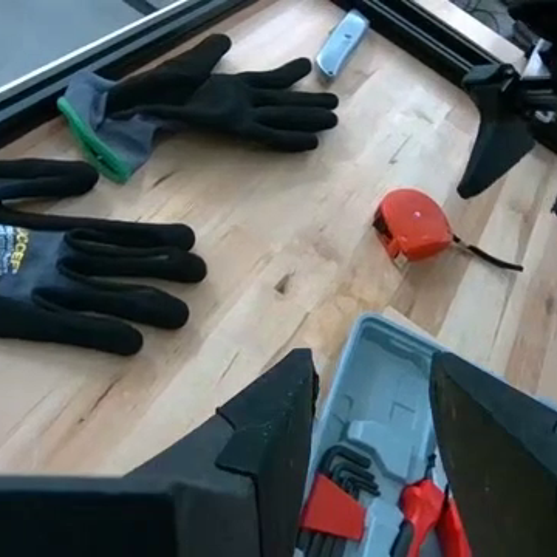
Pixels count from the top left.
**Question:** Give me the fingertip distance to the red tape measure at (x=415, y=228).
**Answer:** 29.8 centimetres

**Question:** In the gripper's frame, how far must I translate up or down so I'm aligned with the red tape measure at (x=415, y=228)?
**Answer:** down 3.9 centimetres

